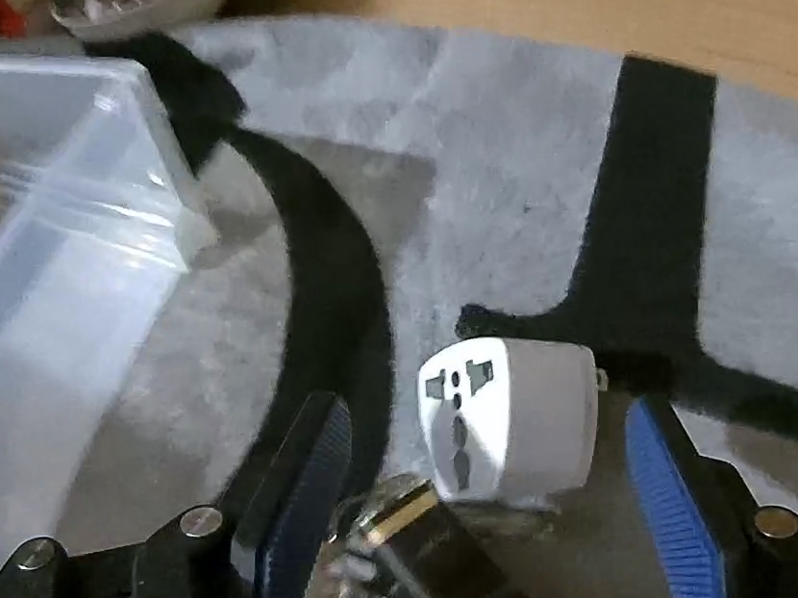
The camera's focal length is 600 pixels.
**Question:** How about the white plug adapter, does it exceed 90 mm across? Write 1 for yes and 0 for no.
**Answer:** 0

**Question:** Estimate the distance between the camera and the white plug adapter. I need it in millimeters. A rough figure will do. Just the number.
**Answer:** 121

